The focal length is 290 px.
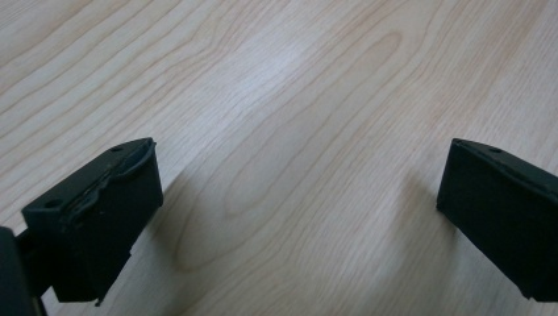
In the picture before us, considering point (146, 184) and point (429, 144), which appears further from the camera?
point (429, 144)

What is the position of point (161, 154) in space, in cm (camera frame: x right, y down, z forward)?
(-4.2, -0.1, 10.2)

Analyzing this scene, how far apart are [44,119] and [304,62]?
10.3 centimetres

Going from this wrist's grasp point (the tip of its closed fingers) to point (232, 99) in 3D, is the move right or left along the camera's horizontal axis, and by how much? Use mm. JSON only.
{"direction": "left", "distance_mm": 28}

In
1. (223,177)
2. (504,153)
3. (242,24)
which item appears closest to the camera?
(504,153)

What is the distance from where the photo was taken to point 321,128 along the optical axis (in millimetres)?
106

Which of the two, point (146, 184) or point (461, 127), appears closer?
point (146, 184)

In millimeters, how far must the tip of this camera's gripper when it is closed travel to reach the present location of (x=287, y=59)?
48

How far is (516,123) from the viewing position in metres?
0.107

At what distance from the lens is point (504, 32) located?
12.4 cm

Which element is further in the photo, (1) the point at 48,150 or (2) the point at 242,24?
(2) the point at 242,24

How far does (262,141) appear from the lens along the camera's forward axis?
0.103 m

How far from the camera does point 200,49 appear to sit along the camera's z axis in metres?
0.119

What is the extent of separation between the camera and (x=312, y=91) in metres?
0.112

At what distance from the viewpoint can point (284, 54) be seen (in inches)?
4.66

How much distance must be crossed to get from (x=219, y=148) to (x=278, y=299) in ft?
0.175

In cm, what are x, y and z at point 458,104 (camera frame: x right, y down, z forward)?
(7.0, -2.1, 11.0)

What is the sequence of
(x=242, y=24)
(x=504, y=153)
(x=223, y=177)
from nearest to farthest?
(x=504, y=153) < (x=223, y=177) < (x=242, y=24)

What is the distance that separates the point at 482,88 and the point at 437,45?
0.026 m

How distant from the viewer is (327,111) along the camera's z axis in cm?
10.8

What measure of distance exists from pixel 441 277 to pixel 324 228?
1.50 inches

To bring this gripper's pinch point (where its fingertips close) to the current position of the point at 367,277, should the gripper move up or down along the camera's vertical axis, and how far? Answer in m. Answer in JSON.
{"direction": "down", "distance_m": 0.030}

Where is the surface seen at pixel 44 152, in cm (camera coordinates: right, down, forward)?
(-8.4, -0.2, 10.1)

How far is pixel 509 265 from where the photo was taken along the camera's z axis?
65 millimetres

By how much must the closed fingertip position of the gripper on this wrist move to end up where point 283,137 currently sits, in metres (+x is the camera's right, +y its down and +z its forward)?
(-0.009, -0.014, -0.008)

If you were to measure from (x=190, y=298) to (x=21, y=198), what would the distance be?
0.220ft

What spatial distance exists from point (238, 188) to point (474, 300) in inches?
3.14
